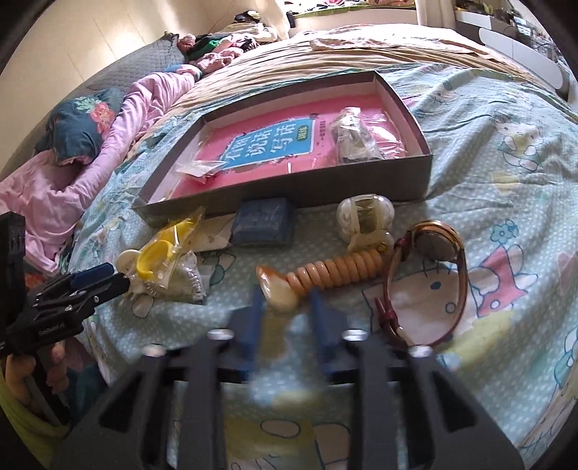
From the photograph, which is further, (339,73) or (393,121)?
(339,73)

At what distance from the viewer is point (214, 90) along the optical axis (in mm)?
641

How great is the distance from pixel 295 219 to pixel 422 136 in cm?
11.7

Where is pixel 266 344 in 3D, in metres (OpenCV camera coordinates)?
(-0.012, 0.062, 0.119)

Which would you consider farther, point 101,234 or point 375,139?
point 101,234

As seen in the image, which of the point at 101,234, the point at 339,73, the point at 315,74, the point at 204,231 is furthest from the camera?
the point at 315,74

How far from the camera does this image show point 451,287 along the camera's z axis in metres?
0.103

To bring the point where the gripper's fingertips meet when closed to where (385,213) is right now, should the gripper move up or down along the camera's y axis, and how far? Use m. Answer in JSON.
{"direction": "up", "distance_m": 0.050}

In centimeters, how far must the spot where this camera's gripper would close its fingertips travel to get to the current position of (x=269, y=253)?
4.2

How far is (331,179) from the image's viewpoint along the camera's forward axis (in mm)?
143

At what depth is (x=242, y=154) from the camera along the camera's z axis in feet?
0.827

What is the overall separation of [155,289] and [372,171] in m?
0.188

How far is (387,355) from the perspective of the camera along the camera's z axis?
63 millimetres

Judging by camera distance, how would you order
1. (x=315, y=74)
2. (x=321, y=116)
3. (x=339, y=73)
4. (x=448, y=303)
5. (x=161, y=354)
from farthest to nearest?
(x=315, y=74), (x=339, y=73), (x=321, y=116), (x=448, y=303), (x=161, y=354)

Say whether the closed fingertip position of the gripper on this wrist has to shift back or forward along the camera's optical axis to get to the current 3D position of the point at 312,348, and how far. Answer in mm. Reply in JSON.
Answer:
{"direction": "back", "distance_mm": 19}

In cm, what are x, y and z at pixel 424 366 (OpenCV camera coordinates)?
(4.7, 4.4, 5.5)

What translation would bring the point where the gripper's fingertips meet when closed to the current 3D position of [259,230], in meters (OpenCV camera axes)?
(-0.020, -0.042, 0.024)

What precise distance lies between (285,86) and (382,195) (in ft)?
0.823

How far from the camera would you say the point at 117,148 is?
542 mm

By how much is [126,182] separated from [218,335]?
19.88 inches

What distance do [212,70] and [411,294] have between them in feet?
5.320

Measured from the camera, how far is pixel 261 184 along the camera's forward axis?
155 mm

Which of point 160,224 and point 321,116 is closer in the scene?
point 160,224

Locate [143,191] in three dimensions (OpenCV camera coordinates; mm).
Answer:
(-185, -61, 237)

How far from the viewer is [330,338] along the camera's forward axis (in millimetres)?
76

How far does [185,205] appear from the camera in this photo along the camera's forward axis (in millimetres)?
188

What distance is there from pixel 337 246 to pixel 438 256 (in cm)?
6.9
